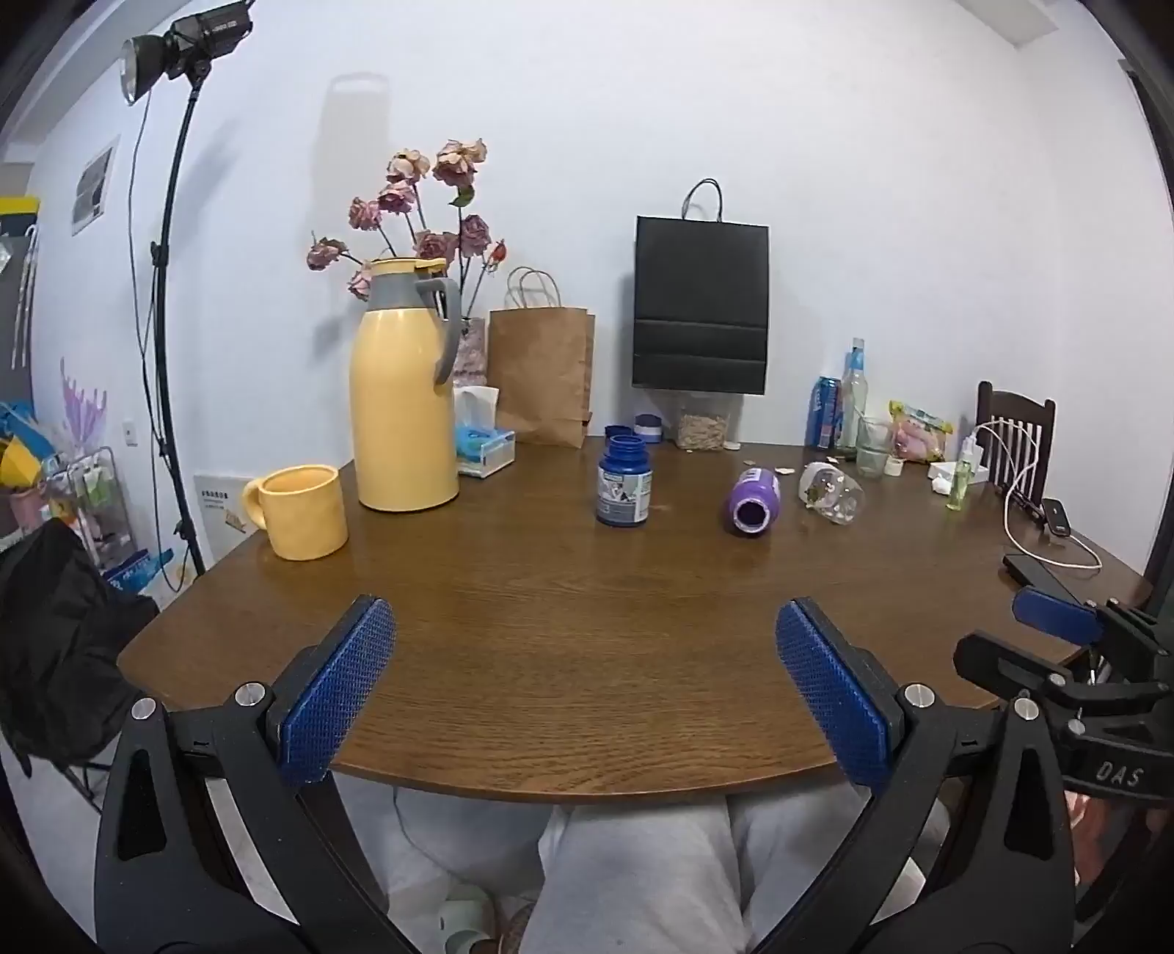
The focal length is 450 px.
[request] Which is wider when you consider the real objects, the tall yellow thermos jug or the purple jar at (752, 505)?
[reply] tall yellow thermos jug
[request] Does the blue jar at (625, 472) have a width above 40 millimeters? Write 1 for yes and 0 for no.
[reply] 1
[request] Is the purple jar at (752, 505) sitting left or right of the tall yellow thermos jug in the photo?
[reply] right
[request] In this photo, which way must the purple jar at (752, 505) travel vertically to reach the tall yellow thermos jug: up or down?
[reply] up
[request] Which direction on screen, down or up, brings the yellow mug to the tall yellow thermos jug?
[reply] up
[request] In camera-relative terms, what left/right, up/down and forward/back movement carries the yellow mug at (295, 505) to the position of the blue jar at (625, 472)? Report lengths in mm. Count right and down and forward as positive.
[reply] (+330, -32, +126)
